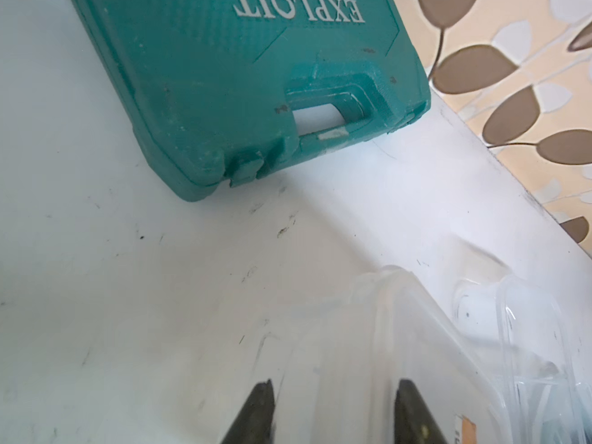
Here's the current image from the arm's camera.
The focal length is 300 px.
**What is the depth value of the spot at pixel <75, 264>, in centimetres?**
15.9 cm

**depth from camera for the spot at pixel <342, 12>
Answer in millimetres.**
228 mm

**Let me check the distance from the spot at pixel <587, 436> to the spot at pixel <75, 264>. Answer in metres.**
0.591 m

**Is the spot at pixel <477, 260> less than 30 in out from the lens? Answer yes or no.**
Yes

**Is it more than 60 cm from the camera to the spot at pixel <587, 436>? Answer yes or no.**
No

